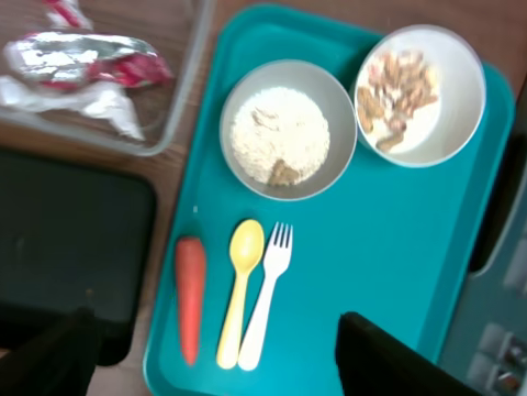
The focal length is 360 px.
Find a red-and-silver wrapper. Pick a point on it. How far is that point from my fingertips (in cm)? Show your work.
Where the fingertips would meet: at (215, 325), depth ~ 9.5 cm
Red-and-silver wrapper: at (59, 59), depth ~ 29.2 cm
Ahead = object depth - fingertip depth = 29.2 - 9.5 = 19.7 cm
Right of the fingertips ~ -13.0 cm
Down from the fingertips ~ -14.8 cm
Straight-line distance = sqrt(ahead**2 + right**2 + down**2) = sqrt(19.7**2 + (-13.0)**2 + (-14.8)**2) = 27.9 cm
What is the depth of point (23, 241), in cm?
35.7
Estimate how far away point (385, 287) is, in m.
0.378
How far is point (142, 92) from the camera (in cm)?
34.1
